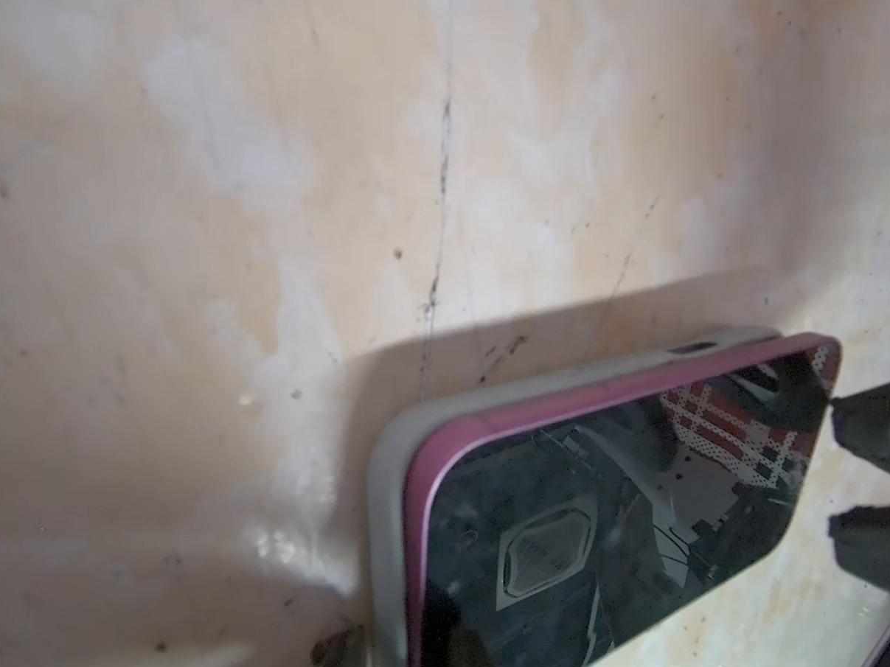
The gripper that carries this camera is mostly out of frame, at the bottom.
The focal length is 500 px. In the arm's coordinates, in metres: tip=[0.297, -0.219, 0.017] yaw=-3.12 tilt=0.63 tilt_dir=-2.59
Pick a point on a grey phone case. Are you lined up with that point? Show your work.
Grey phone case: at (389, 491)
Where the gripper would land if lowered straight down: (402, 665)
Gap right in the image ~ -0.003 m
Gap up in the image ~ 0.033 m
Image right, in the arm's axes = (cos(yaw), sin(yaw)) = (cos(-3.12), sin(-3.12)) = (-1.000, -0.022)
Image up, in the arm's axes = (-sin(yaw), cos(yaw)) = (0.022, -1.000)
Move = gap right * image right + gap up * image up = -0.003 * (-1.000, -0.022) + 0.033 * (0.022, -1.000) = (0.004, -0.033) m
New position = tip + move = (0.297, -0.219) + (0.004, -0.033) = (0.301, -0.252) m
Distance to move = sqrt(0.004**2 + (-0.033)**2) = 0.033 m
Lined up (within 0.02 m)? 0.033 >= 0.02, so no
